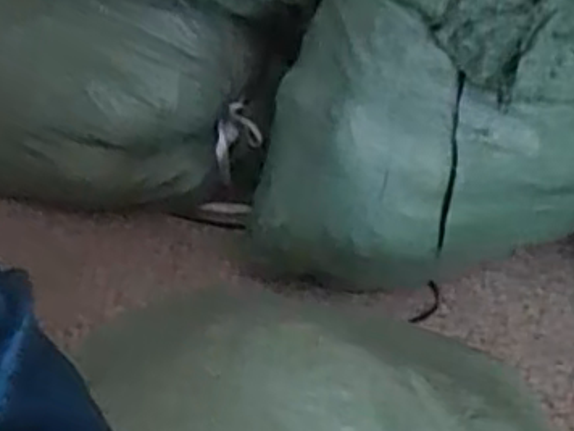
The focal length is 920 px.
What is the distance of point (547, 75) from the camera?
121.1 centimetres

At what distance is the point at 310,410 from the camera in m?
0.71

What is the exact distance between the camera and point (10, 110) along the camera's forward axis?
162.2cm

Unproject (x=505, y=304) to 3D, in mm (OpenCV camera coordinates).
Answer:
(351, 142, 1491)

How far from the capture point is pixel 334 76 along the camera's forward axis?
4.537 feet

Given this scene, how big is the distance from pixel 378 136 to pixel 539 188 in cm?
25.9

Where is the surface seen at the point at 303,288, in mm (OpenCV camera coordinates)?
(28, 120, 1528)

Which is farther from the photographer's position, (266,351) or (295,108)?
(295,108)

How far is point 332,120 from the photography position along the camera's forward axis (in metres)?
1.35

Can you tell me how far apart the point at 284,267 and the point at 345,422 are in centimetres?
77.6

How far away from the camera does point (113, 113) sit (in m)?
1.56

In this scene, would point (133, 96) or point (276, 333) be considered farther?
point (133, 96)

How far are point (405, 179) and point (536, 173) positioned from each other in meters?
0.20

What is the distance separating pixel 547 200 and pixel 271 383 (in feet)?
2.68

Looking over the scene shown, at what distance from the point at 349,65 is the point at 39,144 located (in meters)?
0.57

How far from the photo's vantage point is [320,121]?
1380mm

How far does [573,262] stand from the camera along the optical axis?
61.77 inches

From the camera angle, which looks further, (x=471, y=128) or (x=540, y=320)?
(x=540, y=320)

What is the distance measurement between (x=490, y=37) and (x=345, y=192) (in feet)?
1.09

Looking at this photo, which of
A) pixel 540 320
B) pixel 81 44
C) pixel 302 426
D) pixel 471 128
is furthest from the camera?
pixel 81 44

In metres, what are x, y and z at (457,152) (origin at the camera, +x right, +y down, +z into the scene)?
(0.243, -0.090, 1.319)

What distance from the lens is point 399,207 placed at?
4.604 feet

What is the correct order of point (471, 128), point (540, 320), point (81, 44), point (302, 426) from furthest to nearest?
point (81, 44)
point (540, 320)
point (471, 128)
point (302, 426)
